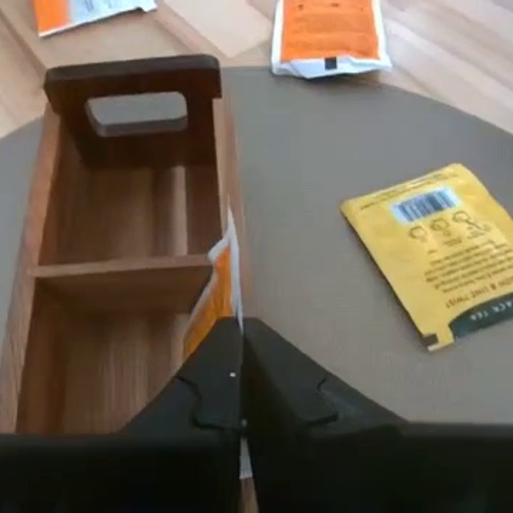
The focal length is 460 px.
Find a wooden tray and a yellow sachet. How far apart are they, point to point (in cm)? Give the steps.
Wooden tray: at (134, 190), depth ≈ 22.0 cm
Yellow sachet: at (470, 275), depth ≈ 18.8 cm
Gap in the image plane ≈ 14.7 cm
Depth gap = 22.0 − 18.8 = 3.2 cm
Distance = √(gap in the image plane² + depth gap²) = √(14.7² + 3.2²) = 15.0 cm
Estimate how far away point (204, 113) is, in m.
0.195
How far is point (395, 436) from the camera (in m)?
0.040
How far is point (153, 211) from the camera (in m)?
0.213
